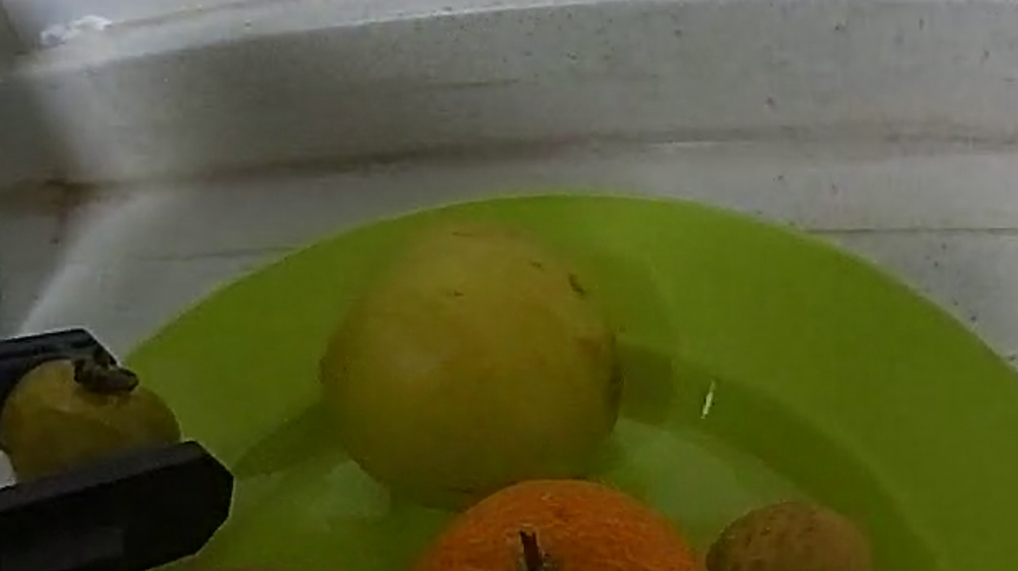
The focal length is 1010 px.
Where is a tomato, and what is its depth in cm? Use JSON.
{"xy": [77, 407], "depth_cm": 13.9}
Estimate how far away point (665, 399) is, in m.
0.192
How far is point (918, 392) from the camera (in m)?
0.175
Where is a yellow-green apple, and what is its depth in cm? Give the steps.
Position in the image: (472, 358)
Edges: (324, 398), (610, 325)
Span in pixels = √((610 - 324)² + (398 - 325)²) = 295 px
Physical span ≈ 4.9 cm
Distance = focal length × physical span / span in pixels = 1010 × 4.9 / 295 = 16.8 cm
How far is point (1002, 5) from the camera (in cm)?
20.1
